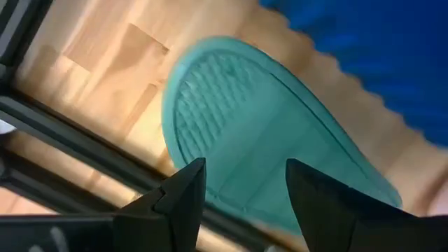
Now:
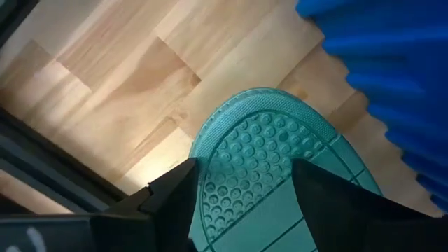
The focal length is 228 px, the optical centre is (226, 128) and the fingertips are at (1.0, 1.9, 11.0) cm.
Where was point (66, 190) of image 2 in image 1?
[88, 152]
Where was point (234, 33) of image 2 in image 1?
[186, 10]
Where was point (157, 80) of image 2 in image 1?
[136, 56]
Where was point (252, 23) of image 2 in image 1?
[198, 1]
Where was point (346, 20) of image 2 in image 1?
out of view
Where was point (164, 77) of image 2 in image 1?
[141, 52]
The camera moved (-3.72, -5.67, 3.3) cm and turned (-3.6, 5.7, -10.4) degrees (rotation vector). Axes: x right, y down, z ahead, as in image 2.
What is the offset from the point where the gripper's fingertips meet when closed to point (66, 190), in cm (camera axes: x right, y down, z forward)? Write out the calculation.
Match in image 1: (88, 152)
Lens distortion: small
With the camera's turn undone = (88, 152) rotated by (3.6, -5.7, 10.4) degrees = (54, 110)
Disparity in y = 110 − 190 = -80 px
Pixels from centre = 110 − 128 = -18 px
Depth = (focal length × move down − pixels from centre × move ahead) ÷ disparity = (228 × (-5.67) − (-18) × 3.3) ÷ (-80) = (-1292.76 − (-59.4)) ÷ (-80) = -1233.36 ÷ (-80) = 15.4 cm
Right of the camera = (x − centre x) × depth ÷ focal length = (66 − 226) × 15.4 ÷ 228 = -10.8 cm
Down from the camera = (y − centre y) × depth ÷ focal length = (190 − 128) × 15.4 ÷ 228 = 4.2 cm
Offset = (right, down, depth) − fingertips = (-10.8, 4.2, 15.4) − (1.0, 1.9, 11.0) = (-11.8, 2.3, 4.4) cm
Would closing now pinch that exact spot? no
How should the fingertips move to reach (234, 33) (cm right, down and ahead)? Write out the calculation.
Match in image 1: (186, 10)
Lens distortion: small
With the camera's turn undone = (186, 10) rotated by (3.6, -5.7, 10.4) degrees = (185, -19)
Disparity in y = -19 − 33 = -52 px
Pixels from centre = -19 − 128 = -147 px
Depth = (focal length × move down − pixels from centre × move ahead) ÷ disparity = (228 × (-5.67) − (-147) × 3.3) ÷ (-52) = (-1292.76 − (-485.1)) ÷ (-52) = -807.66 ÷ (-52) = 15.5 cm
Right of the camera = (x − centre x) × depth ÷ focal length = (234 − 226) × 15.5 ÷ 228 = 0.5 cm
Down from the camera = (y − centre y) × depth ÷ focal length = (33 − 128) × 15.5 ÷ 228 = -6.5 cm
Offset = (right, down, depth) − fingertips = (0.5, -6.5, 15.5) − (1.0, 1.9, 11.0) = (-0.5, -8.4, 4.5) cm
Would closing now pinch that exact spot? no
